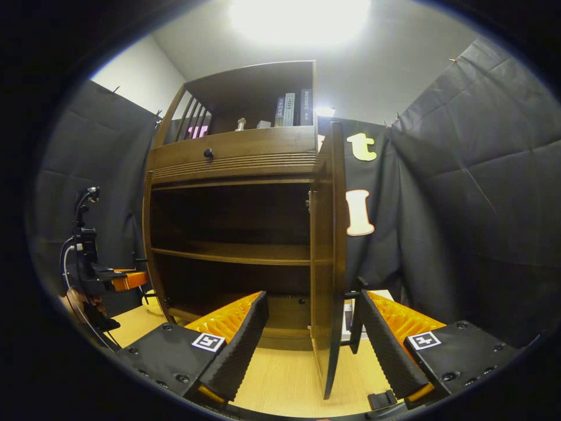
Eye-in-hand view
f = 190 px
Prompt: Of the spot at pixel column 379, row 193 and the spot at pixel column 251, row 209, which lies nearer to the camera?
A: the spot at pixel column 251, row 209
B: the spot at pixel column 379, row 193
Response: A: the spot at pixel column 251, row 209

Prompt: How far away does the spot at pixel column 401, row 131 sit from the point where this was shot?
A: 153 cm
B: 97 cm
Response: B: 97 cm

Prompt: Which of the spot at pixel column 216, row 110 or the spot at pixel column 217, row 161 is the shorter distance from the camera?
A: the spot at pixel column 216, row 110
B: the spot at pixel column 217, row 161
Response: B: the spot at pixel column 217, row 161

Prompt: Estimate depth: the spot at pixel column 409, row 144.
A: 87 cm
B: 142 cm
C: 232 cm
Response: A: 87 cm

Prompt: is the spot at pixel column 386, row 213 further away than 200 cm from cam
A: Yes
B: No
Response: B: No

